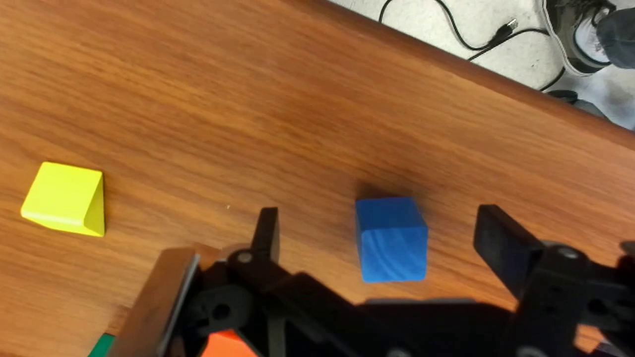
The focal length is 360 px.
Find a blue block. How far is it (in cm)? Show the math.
Pixel: (391, 224)
Edge pixels: (390, 198), (394, 281)
Apparent span = √((394 − 390)² + (281 − 198)²) = 83 px
Real span ≈ 3.8 cm
Depth = focal length × real span ÷ apparent span = 360 × 3.8 ÷ 83 = 16.5 cm
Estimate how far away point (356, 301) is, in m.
0.214
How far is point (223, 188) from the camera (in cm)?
18.7
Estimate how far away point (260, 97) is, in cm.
16.8
